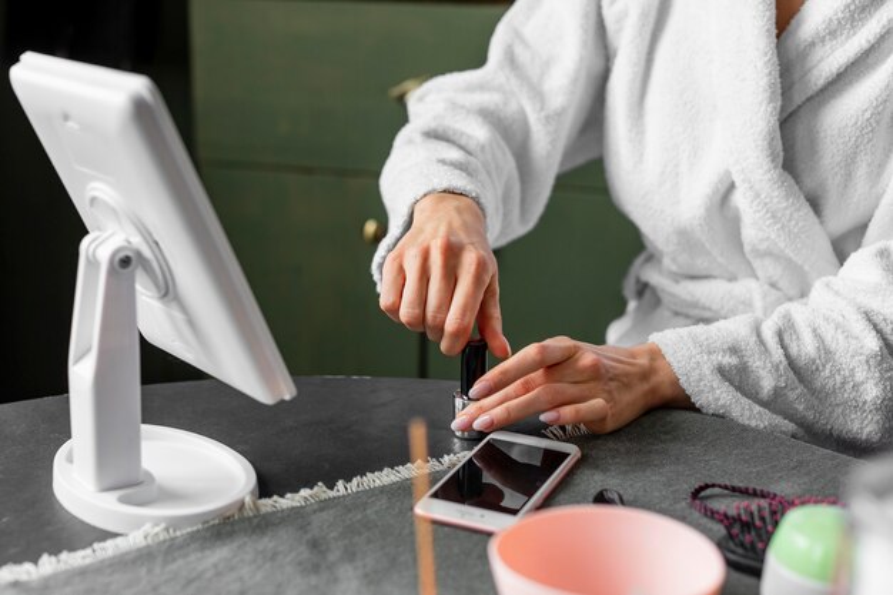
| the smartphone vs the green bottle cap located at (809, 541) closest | The green bottle cap |
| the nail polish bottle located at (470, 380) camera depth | 4.6 feet |
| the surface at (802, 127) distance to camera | 5.4 feet |
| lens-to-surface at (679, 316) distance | 5.9 feet |
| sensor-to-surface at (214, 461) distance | 4.4 feet |
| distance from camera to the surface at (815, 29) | 5.3 feet |
